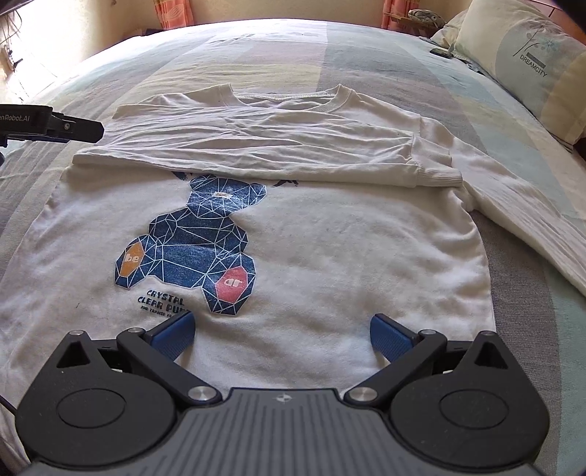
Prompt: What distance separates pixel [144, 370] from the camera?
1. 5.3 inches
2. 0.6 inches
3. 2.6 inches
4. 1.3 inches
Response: 3

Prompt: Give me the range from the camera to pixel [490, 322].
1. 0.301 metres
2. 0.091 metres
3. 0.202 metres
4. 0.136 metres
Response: 4

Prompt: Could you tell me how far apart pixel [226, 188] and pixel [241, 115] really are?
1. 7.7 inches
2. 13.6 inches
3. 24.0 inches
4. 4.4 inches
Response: 4

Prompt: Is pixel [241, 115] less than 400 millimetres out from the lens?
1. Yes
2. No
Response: 1

